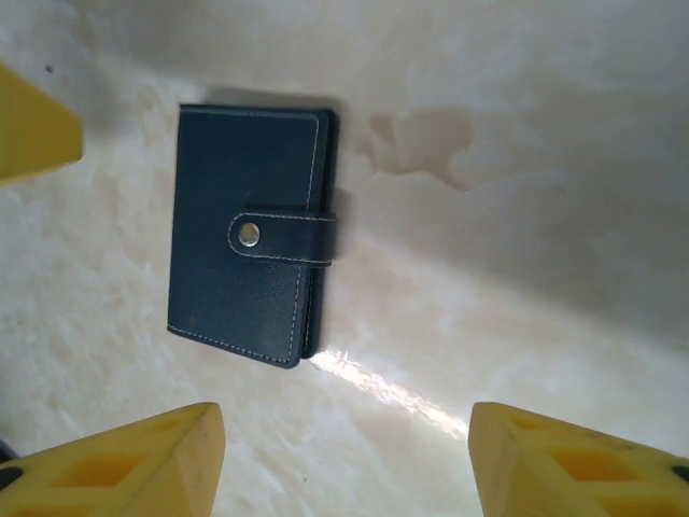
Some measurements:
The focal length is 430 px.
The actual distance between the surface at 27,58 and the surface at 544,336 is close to 12.8 in.
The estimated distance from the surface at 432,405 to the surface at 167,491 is 4.6 in.
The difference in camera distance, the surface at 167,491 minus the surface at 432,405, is -3.8 in.
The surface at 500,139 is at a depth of 5.7 in.
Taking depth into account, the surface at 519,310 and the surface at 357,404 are 3.0 in apart.
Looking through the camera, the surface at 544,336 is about 5.7 in away.
